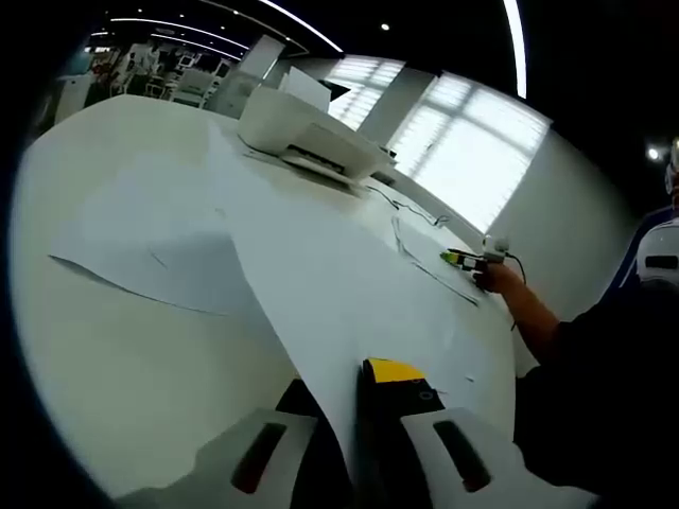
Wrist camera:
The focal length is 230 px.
Between the spot at pixel (x=439, y=112) and the spot at pixel (x=222, y=294), what's closest to the camera? Tell me briefly. The spot at pixel (x=222, y=294), I think.
Between the spot at pixel (x=446, y=86) and the spot at pixel (x=344, y=125), what's closest to the camera? Tell me briefly. The spot at pixel (x=344, y=125), I think.
Between the spot at pixel (x=369, y=84) and the spot at pixel (x=240, y=217), what's closest to the camera? Tell me briefly. The spot at pixel (x=240, y=217), I think.
How far apart, point to point, are the spot at pixel (x=344, y=125) and the spot at pixel (x=240, y=217)? Tell me briefly. approx 0.40 m
The spot at pixel (x=432, y=101) is less than 0.99 m from camera, true? (yes/no) No.
